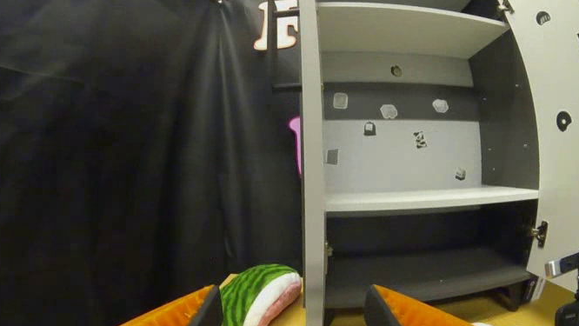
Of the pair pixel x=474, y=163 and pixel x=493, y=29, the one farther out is pixel x=474, y=163.
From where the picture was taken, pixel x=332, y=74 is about 28.9 inches away.
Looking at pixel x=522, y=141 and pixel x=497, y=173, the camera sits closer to pixel x=522, y=141.
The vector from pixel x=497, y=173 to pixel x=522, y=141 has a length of 5.8 inches.
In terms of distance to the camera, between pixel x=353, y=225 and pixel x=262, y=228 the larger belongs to pixel x=262, y=228.
